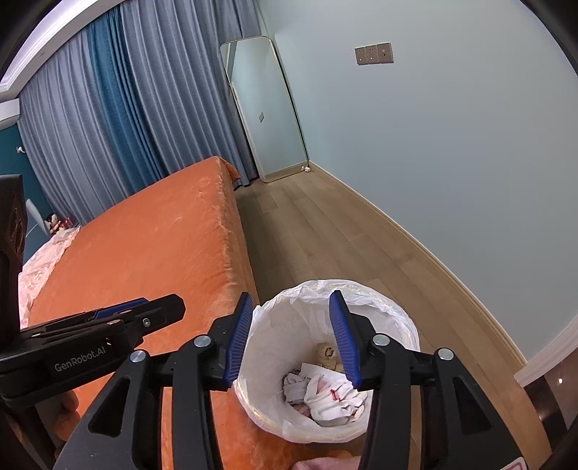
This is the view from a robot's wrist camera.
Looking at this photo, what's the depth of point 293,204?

162.9 centimeters

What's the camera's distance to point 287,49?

135.2 centimeters

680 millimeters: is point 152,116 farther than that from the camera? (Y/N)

Y

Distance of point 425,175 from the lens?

80.1 centimeters

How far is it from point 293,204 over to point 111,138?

176.1 centimeters

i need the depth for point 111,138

136.5 centimeters

